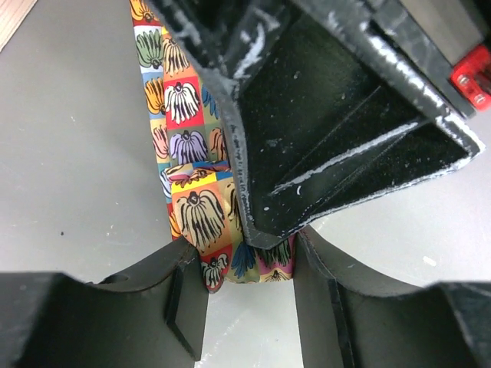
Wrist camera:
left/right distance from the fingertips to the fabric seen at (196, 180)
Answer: left by 20 mm
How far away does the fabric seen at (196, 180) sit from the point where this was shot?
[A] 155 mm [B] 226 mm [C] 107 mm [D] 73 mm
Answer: C
